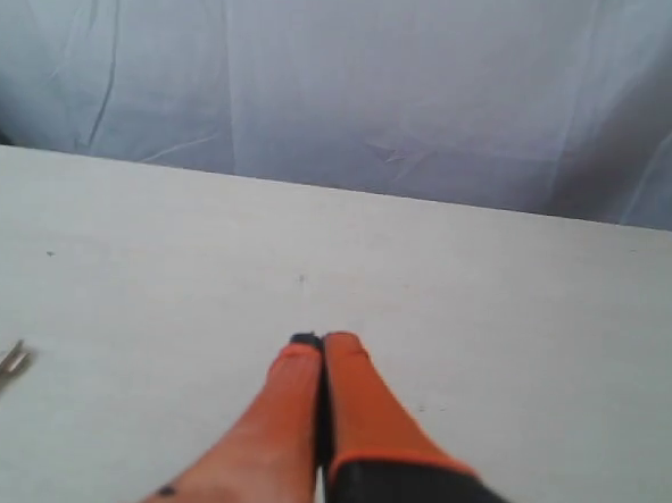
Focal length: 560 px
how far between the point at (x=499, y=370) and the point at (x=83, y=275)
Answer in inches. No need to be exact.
about 16 in
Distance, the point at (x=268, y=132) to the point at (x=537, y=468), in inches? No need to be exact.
about 22 in
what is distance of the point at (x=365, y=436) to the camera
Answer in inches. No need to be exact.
about 3 in
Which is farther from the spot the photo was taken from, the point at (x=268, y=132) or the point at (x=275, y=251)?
the point at (x=268, y=132)
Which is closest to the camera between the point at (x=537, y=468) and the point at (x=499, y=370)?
the point at (x=537, y=468)
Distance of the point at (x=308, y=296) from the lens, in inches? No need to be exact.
about 22 in
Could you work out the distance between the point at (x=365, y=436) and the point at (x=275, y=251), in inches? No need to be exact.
about 21 in
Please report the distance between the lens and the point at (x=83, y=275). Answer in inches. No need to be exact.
about 22 in
